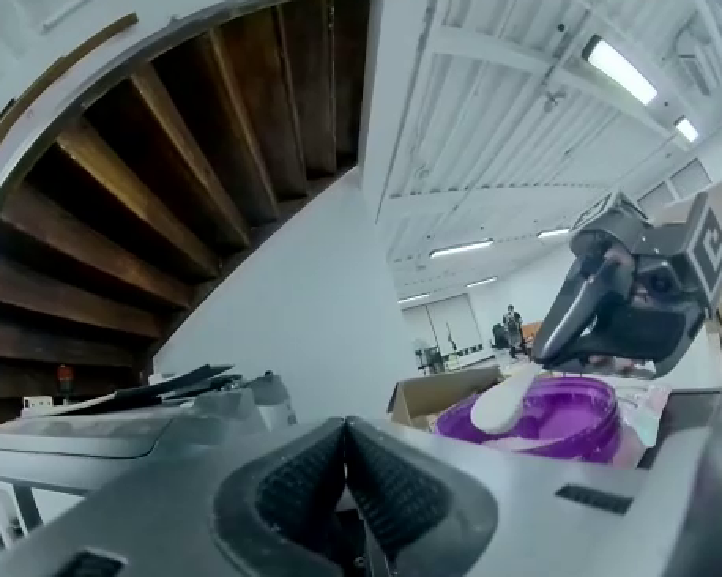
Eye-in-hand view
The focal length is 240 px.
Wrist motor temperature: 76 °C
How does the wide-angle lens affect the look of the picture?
Curved, fisheye distortion

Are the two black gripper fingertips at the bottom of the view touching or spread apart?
Touching at the tips

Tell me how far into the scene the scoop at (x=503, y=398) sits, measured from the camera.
18 centimeters

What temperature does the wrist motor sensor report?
The wrist motor sensor reports 76 °C.

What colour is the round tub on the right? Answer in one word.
Purple

